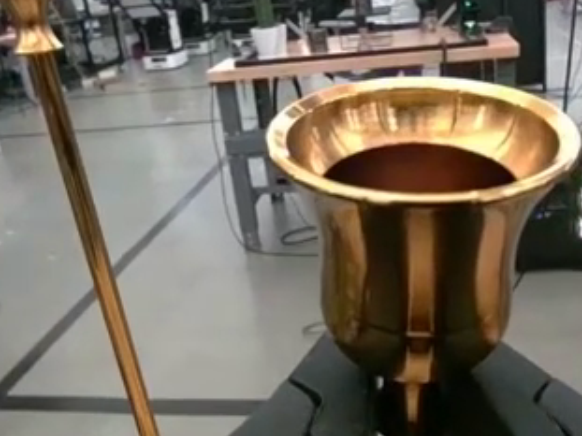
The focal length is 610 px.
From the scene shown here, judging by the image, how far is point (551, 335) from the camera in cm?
198.8

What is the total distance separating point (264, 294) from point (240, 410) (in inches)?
27.01

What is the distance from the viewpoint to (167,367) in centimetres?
213.1

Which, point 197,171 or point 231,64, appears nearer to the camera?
point 231,64

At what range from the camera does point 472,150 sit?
9.1 centimetres

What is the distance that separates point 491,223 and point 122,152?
4.816 m

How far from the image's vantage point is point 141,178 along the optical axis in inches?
160.43

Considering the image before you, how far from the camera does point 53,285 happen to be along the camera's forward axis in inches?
111.48

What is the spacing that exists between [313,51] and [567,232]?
1.275 meters

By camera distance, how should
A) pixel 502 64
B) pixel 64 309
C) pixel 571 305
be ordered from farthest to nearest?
pixel 64 309 > pixel 502 64 > pixel 571 305

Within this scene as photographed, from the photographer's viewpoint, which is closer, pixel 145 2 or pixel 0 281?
pixel 0 281

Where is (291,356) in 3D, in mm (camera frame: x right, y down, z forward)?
(4, 476, 2091)

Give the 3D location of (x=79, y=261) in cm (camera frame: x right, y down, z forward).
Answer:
(-102.9, 21.1, 305.4)

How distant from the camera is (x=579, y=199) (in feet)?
7.345

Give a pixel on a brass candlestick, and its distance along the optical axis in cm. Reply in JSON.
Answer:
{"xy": [418, 221], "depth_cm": 6.5}

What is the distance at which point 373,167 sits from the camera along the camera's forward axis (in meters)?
0.094

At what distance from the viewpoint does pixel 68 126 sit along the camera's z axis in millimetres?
165

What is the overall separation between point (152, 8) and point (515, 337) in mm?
5216
